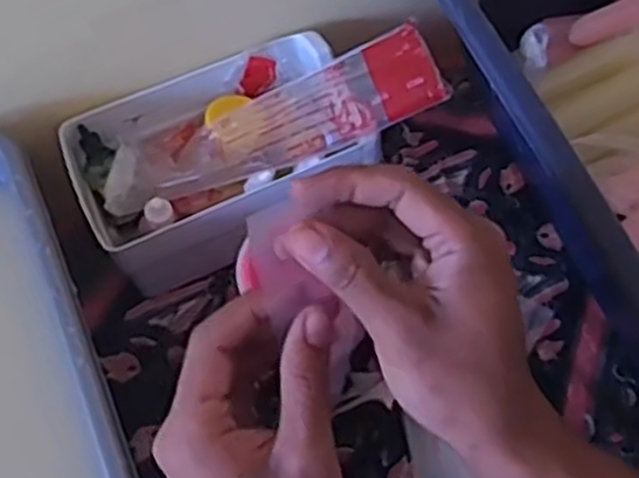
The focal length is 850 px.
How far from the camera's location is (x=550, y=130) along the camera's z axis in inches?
19.08

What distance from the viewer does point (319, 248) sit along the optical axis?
35.6cm

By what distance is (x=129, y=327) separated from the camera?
605mm

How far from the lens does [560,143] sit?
0.480 m

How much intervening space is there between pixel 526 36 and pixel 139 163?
27.7cm

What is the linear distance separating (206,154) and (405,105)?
14.6 cm

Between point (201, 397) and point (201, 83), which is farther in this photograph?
point (201, 83)

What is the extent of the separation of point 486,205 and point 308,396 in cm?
31.0

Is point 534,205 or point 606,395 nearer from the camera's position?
point 606,395

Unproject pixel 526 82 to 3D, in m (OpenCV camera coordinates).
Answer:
(0.126, -0.095, 0.502)

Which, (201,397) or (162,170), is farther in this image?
(162,170)

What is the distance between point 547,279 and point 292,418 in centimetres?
29.7

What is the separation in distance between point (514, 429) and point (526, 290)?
0.253 metres

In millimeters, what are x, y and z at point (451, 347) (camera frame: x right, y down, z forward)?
(54, 44, 342)

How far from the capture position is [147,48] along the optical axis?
1.833 feet

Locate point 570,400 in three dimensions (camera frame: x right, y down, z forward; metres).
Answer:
(0.165, 0.106, 0.547)

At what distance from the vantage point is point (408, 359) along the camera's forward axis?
13.73 inches

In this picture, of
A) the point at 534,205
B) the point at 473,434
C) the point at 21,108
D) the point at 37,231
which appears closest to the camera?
the point at 473,434

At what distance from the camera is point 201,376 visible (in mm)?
365

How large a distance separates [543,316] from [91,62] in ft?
1.122

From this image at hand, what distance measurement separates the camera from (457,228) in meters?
0.354

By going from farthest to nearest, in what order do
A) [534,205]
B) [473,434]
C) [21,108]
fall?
1. [534,205]
2. [21,108]
3. [473,434]

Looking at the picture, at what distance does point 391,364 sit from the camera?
1.166 feet
